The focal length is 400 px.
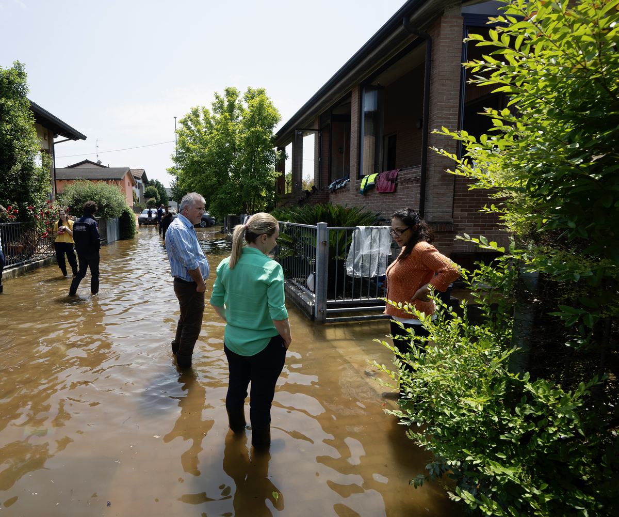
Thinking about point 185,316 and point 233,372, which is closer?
point 233,372

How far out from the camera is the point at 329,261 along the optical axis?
697 cm

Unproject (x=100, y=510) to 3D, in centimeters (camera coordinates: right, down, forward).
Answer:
(-128, 155, 245)

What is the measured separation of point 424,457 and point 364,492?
630 millimetres

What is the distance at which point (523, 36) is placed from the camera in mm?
1668

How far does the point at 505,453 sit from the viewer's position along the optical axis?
1.90 m

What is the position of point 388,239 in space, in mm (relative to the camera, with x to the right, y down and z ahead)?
(1258, -297, 6363)

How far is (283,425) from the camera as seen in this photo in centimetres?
344

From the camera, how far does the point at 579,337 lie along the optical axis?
5.93 feet

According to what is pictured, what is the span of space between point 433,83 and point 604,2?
276 inches

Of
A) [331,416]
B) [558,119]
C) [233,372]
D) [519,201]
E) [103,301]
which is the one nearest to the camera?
[558,119]

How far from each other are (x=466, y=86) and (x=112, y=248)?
15.6 m

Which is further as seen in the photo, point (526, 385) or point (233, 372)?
point (233, 372)

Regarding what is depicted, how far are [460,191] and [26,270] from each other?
11.3 meters

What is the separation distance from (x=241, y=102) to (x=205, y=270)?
1734cm

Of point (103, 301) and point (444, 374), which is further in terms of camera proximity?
point (103, 301)

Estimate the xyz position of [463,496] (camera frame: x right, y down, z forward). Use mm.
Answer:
(699, 1074, 1800)

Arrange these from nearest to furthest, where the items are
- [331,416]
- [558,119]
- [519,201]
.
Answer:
1. [558,119]
2. [519,201]
3. [331,416]

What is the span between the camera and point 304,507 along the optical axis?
2.50m

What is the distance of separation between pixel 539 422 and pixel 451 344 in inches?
33.4

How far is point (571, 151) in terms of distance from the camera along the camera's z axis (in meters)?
1.63

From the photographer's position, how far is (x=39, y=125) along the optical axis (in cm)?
1834

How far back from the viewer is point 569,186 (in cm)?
158
